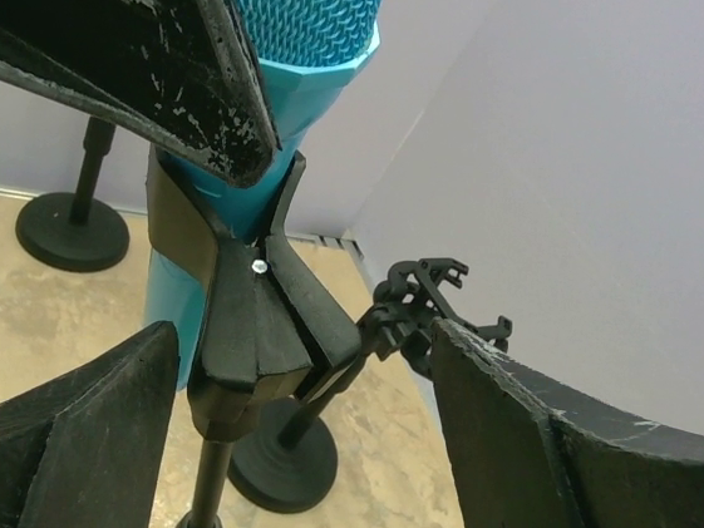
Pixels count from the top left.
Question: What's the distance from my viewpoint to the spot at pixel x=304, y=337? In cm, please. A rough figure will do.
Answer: 13 cm.

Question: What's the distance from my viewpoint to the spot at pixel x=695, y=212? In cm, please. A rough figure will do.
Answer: 46 cm.

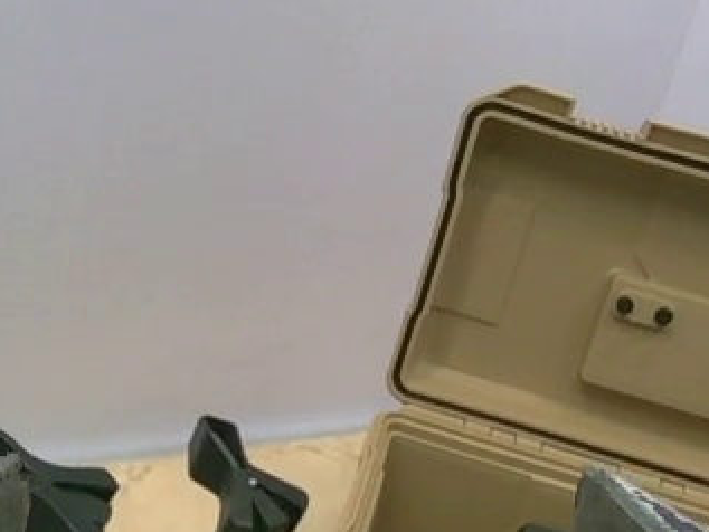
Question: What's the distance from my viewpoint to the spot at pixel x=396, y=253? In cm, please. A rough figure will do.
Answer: 98 cm.

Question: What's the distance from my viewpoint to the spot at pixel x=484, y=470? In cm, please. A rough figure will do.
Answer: 69 cm.

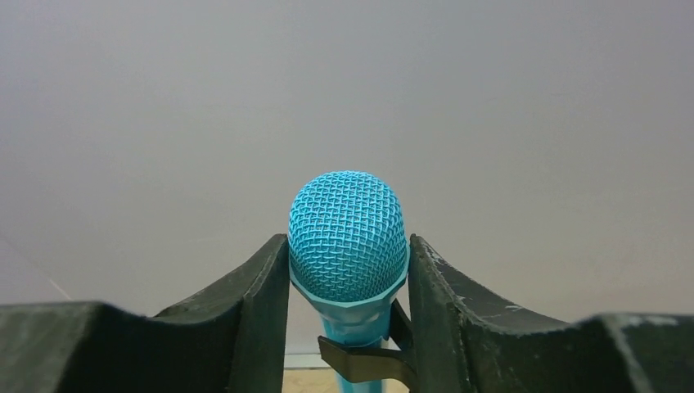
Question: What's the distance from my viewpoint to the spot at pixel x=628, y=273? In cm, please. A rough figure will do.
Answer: 38 cm.

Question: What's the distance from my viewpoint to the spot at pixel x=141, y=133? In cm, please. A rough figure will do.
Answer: 36 cm.

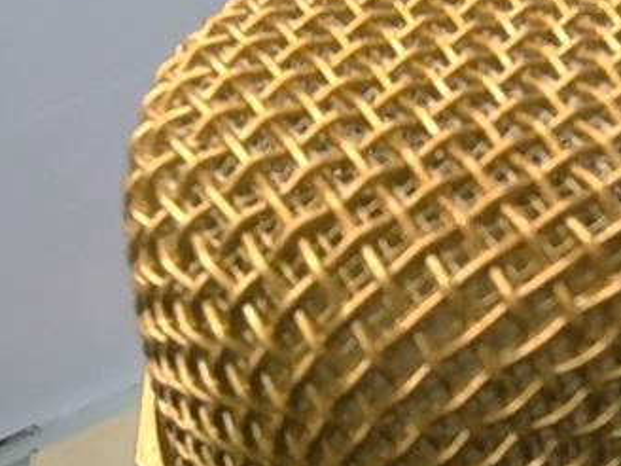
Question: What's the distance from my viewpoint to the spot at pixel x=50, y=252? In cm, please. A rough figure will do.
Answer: 62 cm.

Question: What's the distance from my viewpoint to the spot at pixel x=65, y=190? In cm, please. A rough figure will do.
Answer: 59 cm.

